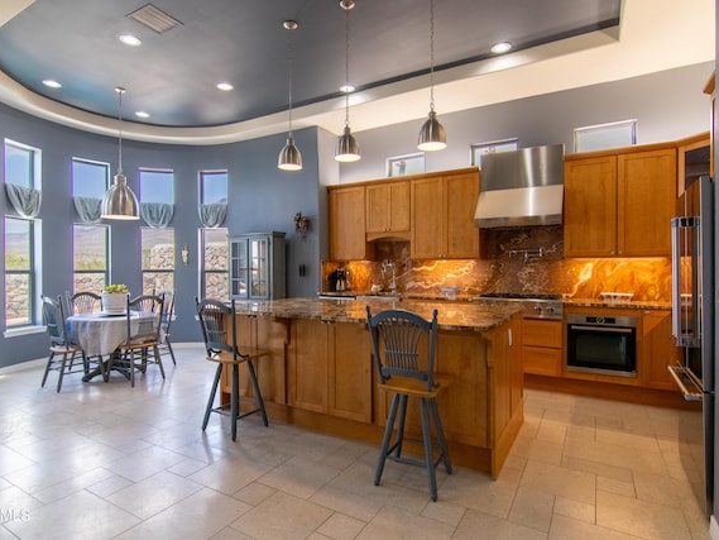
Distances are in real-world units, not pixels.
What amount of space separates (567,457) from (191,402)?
3.33 meters

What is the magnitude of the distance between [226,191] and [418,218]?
3.39 meters

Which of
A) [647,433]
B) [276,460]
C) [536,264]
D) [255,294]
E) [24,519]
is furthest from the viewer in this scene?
[255,294]

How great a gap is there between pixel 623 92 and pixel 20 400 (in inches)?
282

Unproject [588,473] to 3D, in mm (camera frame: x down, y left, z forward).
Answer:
(1321, -1482, 2810)

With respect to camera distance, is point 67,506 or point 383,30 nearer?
point 67,506

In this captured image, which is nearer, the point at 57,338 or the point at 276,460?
the point at 276,460

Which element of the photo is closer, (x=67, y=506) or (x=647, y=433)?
(x=67, y=506)

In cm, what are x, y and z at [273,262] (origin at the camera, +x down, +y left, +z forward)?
(-11, 126, 619)

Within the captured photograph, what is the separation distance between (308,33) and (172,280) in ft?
15.3

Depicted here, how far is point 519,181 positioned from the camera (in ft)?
16.2

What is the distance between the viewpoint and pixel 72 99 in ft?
18.1

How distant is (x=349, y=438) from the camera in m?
3.29

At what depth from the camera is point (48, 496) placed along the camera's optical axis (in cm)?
244

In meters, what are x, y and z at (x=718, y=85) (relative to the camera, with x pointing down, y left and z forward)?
(-0.93, -1.81, 2.20)

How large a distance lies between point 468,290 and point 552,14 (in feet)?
10.4

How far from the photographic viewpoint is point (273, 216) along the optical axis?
259 inches

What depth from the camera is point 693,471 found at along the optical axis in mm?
2840

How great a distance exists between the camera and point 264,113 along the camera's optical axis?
623 cm

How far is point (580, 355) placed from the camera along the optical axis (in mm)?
4485

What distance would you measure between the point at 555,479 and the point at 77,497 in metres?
2.89

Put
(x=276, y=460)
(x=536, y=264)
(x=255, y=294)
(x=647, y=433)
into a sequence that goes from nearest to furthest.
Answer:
(x=276, y=460)
(x=647, y=433)
(x=536, y=264)
(x=255, y=294)

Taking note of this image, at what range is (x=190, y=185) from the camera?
707cm
